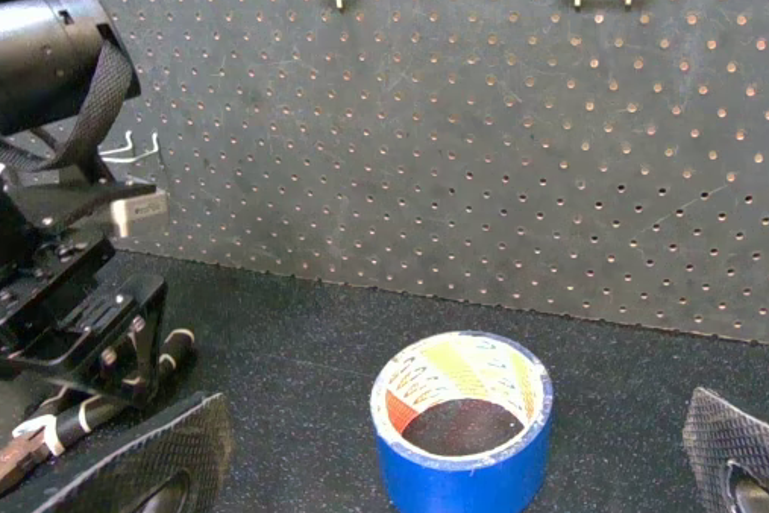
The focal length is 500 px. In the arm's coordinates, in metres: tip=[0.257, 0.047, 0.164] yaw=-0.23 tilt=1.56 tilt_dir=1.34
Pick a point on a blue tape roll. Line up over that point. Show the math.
Blue tape roll: at (461, 415)
Where the gripper would land: below the picture
Gap right in the picture ~ -0.002 m
Gap up in the picture ~ 0.136 m
Picture right, in the arm's axes = (cos(yaw), sin(yaw)) = (cos(-0.23), sin(-0.23)) = (0.974, -0.228)
Picture up, in the arm's axes = (-sin(yaw), cos(yaw)) = (0.228, 0.974)
Move = gap right * picture right + gap up * picture up = -0.002 * (0.974, -0.228) + 0.136 * (0.228, 0.974) = (0.029, 0.133) m
Target = tip + move = (0.257, 0.047) + (0.029, 0.133) = (0.286, 0.180) m
Distance to move = sqrt(0.029**2 + 0.133**2) = 0.136 m
Lined up already (within 0.02 m)? 0.136 >= 0.02, so no
